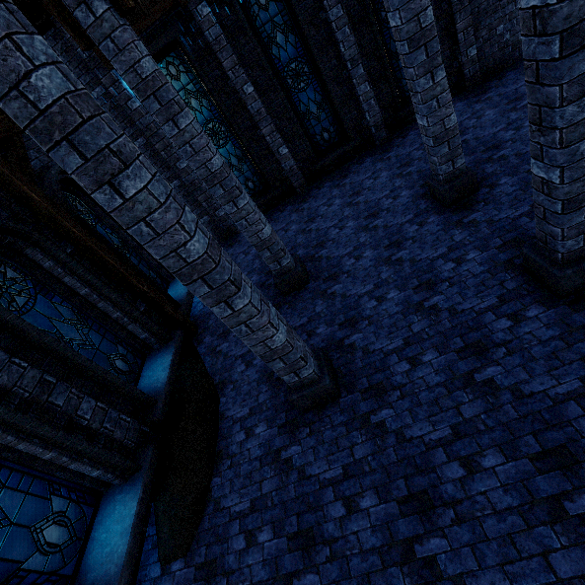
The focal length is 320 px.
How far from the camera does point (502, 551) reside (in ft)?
9.94

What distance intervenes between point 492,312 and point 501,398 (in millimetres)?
1329

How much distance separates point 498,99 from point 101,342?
1163cm

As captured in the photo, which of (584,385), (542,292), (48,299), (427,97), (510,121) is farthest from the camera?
(510,121)

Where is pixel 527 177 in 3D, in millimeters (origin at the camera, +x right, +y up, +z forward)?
(4523, 2223, 6114)

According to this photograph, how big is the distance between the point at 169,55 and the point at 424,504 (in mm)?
11439

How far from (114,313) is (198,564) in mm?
4823

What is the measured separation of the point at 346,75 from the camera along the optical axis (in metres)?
9.32

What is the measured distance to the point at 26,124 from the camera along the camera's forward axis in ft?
7.94

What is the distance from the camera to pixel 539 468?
10.8 ft

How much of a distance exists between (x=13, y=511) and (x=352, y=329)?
18.2 feet

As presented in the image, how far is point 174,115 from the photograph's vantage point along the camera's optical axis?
5098mm

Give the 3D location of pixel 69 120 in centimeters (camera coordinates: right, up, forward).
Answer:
(-173, 133, 243)

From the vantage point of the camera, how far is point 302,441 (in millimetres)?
4837

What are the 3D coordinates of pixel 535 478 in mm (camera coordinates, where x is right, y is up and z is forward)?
(2482, -1907, 3251)

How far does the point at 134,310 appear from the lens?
6.97 metres

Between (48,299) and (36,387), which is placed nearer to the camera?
(36,387)

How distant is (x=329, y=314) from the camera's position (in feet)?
21.0

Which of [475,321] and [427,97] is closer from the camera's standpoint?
[475,321]

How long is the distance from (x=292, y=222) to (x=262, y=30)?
5.22 meters

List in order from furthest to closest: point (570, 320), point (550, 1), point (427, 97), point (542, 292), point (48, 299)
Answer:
point (48, 299) > point (427, 97) > point (542, 292) > point (570, 320) > point (550, 1)

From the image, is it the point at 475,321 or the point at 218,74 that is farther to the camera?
the point at 218,74

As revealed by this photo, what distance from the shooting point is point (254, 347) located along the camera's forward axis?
418cm
